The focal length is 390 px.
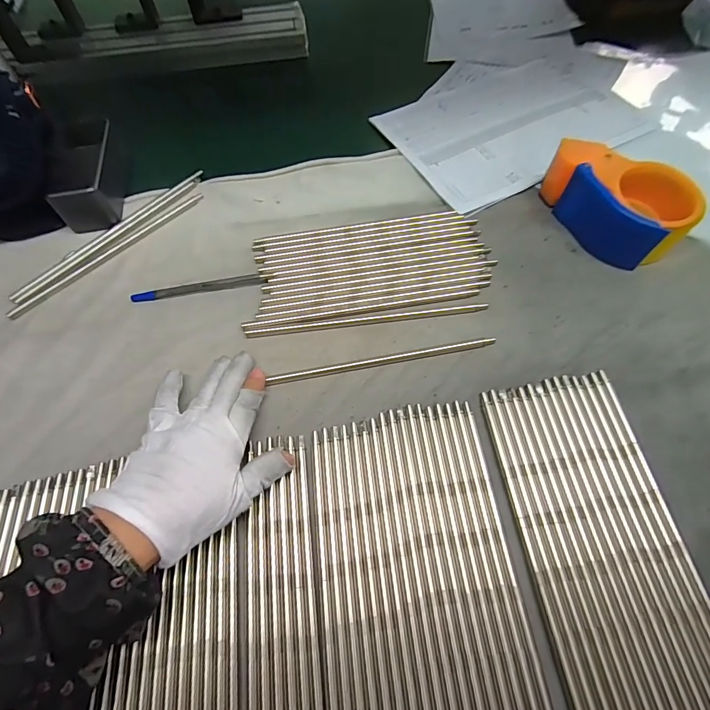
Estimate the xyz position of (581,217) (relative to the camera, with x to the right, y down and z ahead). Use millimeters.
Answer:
(228, -138, 387)

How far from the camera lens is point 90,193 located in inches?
15.58

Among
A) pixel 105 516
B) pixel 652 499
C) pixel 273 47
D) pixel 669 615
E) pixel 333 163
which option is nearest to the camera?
pixel 105 516

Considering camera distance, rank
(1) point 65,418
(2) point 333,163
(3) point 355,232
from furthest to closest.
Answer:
(2) point 333,163
(3) point 355,232
(1) point 65,418

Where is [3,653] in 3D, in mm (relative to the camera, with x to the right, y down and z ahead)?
(-159, 135, 174)

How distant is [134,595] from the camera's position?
20.6 centimetres

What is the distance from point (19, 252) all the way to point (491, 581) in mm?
549

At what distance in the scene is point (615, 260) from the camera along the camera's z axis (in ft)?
1.257

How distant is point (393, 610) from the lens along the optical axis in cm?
25.4

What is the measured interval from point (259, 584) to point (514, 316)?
0.304 metres

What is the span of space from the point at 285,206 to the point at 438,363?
0.833ft

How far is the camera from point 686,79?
0.503 meters

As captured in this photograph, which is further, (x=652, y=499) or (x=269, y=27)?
(x=269, y=27)

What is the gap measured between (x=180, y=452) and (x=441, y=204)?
36.2 centimetres

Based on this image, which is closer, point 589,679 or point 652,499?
point 589,679

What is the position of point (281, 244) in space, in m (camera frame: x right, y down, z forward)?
(-0.078, -0.117, 0.408)

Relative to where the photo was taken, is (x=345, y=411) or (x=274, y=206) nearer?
(x=345, y=411)

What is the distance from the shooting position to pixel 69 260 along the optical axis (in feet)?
1.324

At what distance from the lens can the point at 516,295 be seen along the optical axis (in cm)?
37.1

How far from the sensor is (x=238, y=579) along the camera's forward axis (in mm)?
266

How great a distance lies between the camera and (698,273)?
1.249ft

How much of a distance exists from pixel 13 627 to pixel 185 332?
0.239 meters

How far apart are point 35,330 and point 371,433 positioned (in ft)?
1.101
